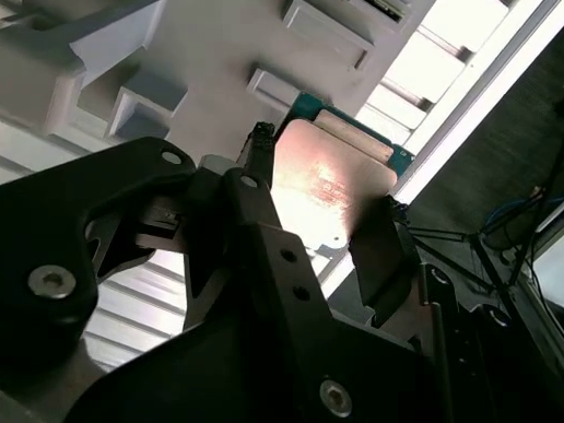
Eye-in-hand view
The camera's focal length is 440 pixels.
> What's the depth to the spot at pixel (340, 53)?
Around 0.267 m.
> Estimate the real-world distance between the grey plastic tray at (216, 20) and the cpu at (328, 173).
0.173 m
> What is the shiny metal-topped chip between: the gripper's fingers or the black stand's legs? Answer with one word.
Fingers
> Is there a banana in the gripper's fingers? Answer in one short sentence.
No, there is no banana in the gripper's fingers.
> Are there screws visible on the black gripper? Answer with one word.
Yes
